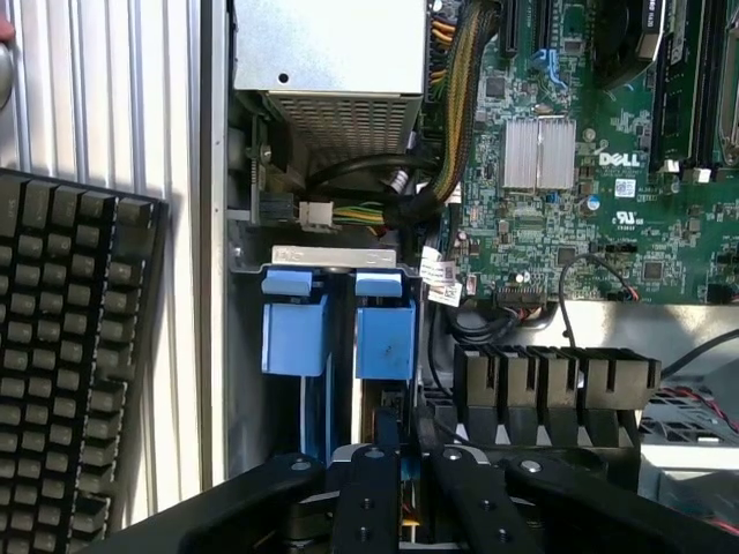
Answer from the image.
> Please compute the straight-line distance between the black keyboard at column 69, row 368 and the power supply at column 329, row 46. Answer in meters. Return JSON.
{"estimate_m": 0.278}
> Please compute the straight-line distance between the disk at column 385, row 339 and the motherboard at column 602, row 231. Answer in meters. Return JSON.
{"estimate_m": 0.205}
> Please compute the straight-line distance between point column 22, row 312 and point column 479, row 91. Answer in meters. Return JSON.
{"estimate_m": 0.330}
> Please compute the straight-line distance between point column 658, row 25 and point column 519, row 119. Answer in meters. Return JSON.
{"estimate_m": 0.087}
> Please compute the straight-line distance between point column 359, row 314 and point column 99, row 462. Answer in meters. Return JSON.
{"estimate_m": 0.250}
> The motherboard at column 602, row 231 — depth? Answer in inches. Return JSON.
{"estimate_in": 11.7}
